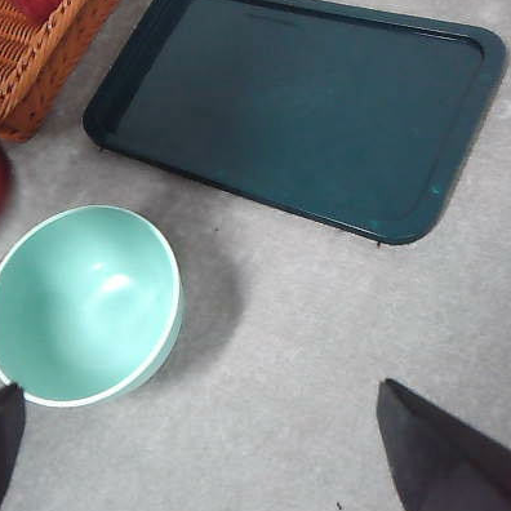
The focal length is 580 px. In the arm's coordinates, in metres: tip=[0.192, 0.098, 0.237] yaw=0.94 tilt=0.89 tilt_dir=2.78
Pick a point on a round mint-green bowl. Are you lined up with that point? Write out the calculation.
Round mint-green bowl: pixel (83, 303)
Going straight down, the gripper lands at: (325, 499)
Gap right in the image ≈ -0.146 m
Gap up in the image ≈ 0.121 m
Image right, in the arm's axes = (cos(yaw), sin(yaw)) = (cos(0.94), sin(0.94)) = (0.590, 0.808)
Image up, in the arm's axes = (-sin(yaw), cos(yaw)) = (-0.808, 0.590)
Move = gap right × image right + gap up × image up = -0.146 × (0.590, 0.808) + 0.121 × (-0.808, 0.590) = (-0.184, -0.047) m
Target = tip + move = (0.192, 0.098) + (-0.184, -0.047) = (0.008, 0.051) m
Distance to move = √((-0.184)² + (-0.047)²) = 0.190 m
Lined up (within 0.02 m)? 0.190 ≥ 0.02, so no
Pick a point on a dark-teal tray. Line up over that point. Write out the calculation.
Dark-teal tray: pixel (336, 114)
Going straight down, the gripper lands at: (325, 499)
Gap right in the image ≈ 0.031 m
Gap up in the image ≈ 0.239 m
Image right, in the arm's axes = (cos(yaw), sin(yaw)) = (cos(0.94), sin(0.94)) = (0.590, 0.808)
Image up, in the arm's axes = (-sin(yaw), cos(yaw)) = (-0.808, 0.590)
Move = gap right × image right + gap up × image up = 0.031 × (0.590, 0.808) + 0.239 × (-0.808, 0.590) = (-0.175, 0.166) m
Target = tip + move = (0.192, 0.098) + (-0.175, 0.166) = (0.017, 0.264) m
Distance to move = √((-0.175)² + 0.166²) = 0.241 m
Lined up to begin with (within 0.02 m)? 0.241 ≥ 0.02, so no
